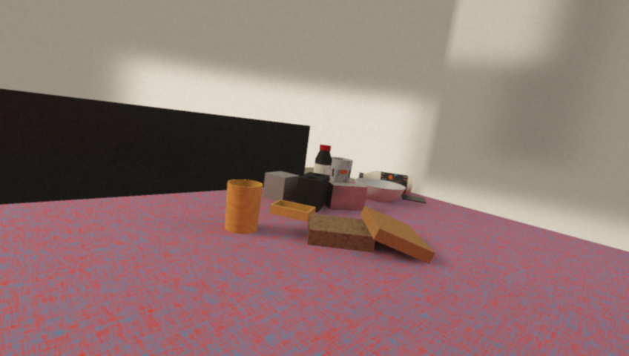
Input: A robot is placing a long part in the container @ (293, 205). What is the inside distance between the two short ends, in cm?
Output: 7 cm
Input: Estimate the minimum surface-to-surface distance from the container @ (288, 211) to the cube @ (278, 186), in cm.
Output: 4 cm
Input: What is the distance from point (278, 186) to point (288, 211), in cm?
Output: 11 cm
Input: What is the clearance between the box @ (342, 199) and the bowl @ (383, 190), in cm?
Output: 6 cm
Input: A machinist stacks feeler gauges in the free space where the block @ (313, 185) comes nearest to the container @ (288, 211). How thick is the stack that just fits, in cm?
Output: 2 cm
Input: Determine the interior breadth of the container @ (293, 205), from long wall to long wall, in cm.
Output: 4 cm
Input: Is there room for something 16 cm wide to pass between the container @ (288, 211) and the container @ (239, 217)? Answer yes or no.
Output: no
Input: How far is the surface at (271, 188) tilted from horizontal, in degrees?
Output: 90 degrees
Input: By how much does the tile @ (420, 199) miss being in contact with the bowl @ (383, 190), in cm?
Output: 4 cm
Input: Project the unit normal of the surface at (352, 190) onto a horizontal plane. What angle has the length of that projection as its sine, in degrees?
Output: 88 degrees
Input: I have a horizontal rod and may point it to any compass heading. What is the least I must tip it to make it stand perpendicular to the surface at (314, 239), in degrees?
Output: 0 degrees
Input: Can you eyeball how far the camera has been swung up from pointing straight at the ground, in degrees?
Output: 80 degrees
